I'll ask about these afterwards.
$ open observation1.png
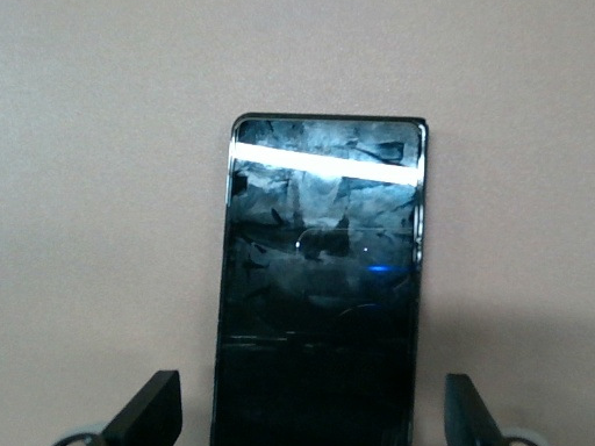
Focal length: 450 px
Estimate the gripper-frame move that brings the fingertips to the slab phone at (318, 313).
right: 0.1 centimeters, up: 2.7 centimeters and forward: 0.1 centimeters
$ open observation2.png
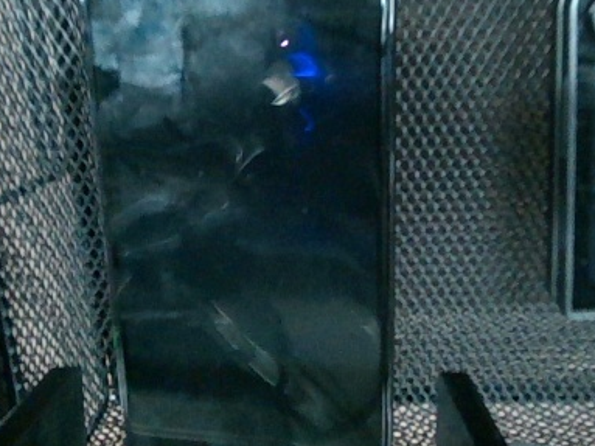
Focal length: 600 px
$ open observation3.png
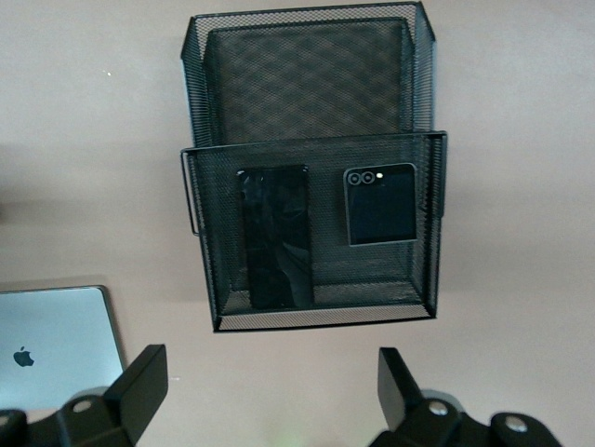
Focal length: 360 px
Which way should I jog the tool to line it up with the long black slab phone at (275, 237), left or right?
left
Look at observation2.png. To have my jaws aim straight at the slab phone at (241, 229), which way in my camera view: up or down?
up
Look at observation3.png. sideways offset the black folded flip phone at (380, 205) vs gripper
right: 9.5 centimeters
